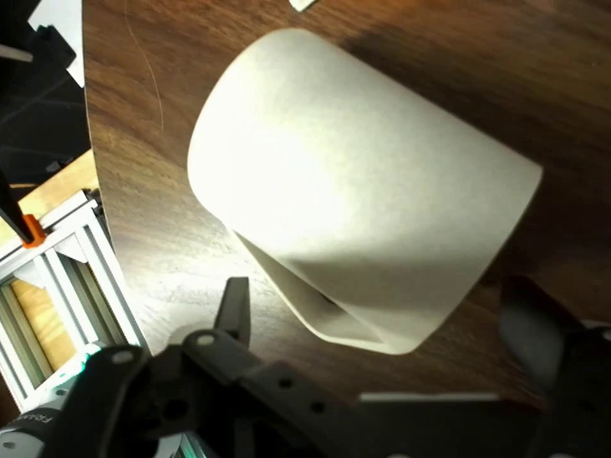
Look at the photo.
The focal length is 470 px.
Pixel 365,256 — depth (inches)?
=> Approx. 5.4 inches.
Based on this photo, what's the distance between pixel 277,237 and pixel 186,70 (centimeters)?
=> Approx. 12.8 centimeters.
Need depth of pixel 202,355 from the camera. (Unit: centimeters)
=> Approx. 10.8 centimeters.
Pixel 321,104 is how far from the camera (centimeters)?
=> Approx. 13.9 centimeters.
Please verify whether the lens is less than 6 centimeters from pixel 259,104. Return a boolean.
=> False
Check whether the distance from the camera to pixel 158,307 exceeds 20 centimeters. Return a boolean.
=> True
